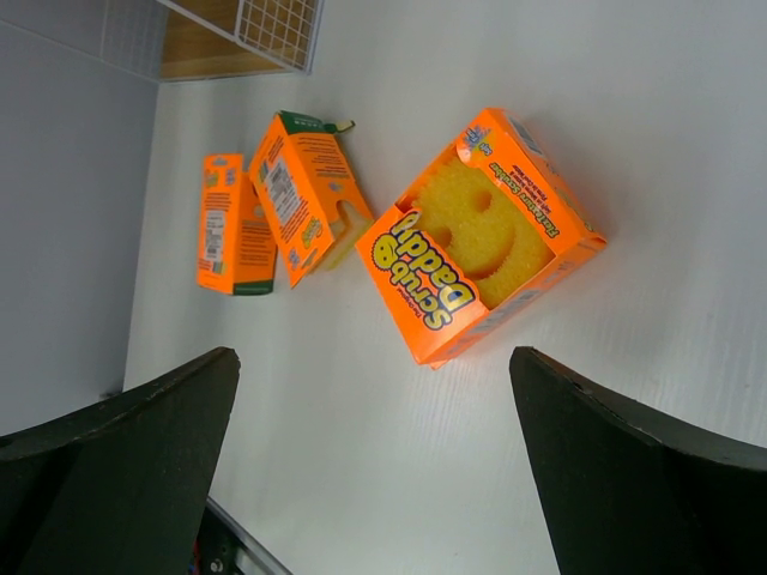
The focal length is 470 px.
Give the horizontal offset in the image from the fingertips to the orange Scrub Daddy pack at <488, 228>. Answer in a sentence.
Lining my fingers up with the orange Scrub Daddy pack at <488, 228> takes a sideways move of 67 millimeters to the right.

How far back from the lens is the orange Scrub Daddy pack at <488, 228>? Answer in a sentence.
Looking through the camera, the orange Scrub Daddy pack at <488, 228> is about 283 millimeters away.

